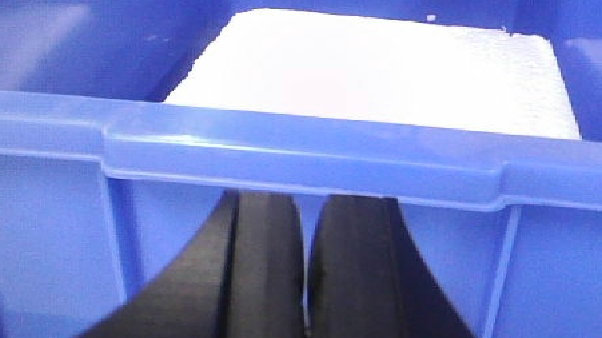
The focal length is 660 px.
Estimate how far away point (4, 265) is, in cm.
25.4
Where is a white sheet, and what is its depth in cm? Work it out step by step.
Position in the image: (386, 78)
Edges: (202, 54), (565, 86)
Apparent size = √((565 − 202)² + (86 − 54)²) = 364 px
Real size ≈ 25.5 cm
Depth = focal length × real size / apparent size = 660 × 25.5 / 364 = 46.2 cm
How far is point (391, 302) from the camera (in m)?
0.08
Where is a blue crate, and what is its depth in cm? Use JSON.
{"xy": [331, 151], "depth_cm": 18.6}
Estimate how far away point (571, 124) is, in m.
0.39
